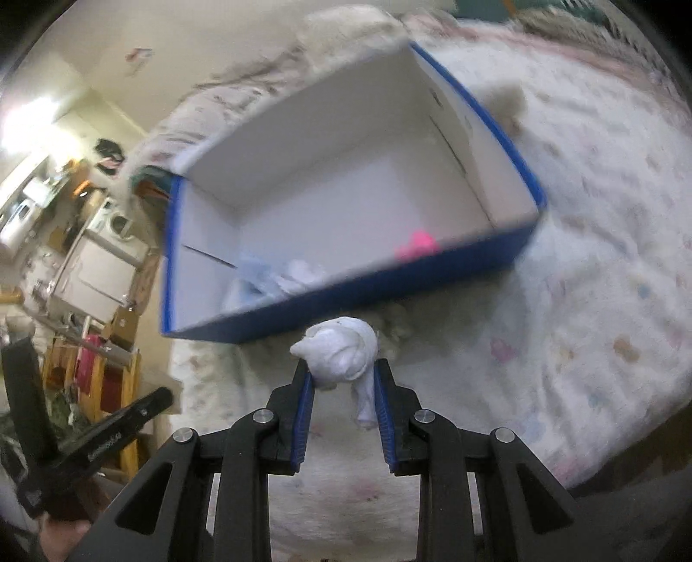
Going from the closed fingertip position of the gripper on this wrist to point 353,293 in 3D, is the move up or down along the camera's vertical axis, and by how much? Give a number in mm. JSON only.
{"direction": "up", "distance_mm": 41}

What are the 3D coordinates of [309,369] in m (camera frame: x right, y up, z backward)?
(-0.015, -0.030, -0.110)

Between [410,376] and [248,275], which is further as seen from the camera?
[248,275]

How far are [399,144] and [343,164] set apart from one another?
7.9 centimetres

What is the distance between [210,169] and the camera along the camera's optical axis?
29.5 cm

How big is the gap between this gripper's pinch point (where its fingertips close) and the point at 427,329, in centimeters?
11.7

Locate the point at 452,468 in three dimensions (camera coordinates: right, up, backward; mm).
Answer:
(27, -42, -53)

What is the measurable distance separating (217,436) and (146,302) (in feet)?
7.73

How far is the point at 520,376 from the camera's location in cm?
16.7

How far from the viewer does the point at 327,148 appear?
30.9 centimetres

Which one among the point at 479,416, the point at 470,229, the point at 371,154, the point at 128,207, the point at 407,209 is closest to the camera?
the point at 479,416

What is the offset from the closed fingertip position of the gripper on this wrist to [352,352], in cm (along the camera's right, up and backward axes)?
(0.2, 1.4, 1.5)

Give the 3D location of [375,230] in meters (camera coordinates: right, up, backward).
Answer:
(0.033, 0.074, -0.277)

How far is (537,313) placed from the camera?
6.93 inches

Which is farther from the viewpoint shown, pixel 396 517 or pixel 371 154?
pixel 371 154

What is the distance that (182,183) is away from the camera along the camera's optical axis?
11.31 inches

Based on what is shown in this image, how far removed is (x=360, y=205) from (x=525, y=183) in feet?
0.65

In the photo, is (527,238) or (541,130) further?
(541,130)

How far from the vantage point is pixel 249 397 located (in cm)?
27.4

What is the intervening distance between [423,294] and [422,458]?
188 millimetres

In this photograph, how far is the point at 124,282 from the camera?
81.10 inches

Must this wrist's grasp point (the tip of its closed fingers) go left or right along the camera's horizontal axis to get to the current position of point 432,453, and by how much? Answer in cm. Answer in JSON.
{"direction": "right", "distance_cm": 2.2}

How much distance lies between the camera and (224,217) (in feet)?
1.18

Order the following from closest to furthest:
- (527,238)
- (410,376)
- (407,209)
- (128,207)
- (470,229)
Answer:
1. (527,238)
2. (410,376)
3. (470,229)
4. (407,209)
5. (128,207)

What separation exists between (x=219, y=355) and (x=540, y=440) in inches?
14.47

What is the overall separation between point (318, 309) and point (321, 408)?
0.314 ft

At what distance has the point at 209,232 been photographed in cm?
32.4
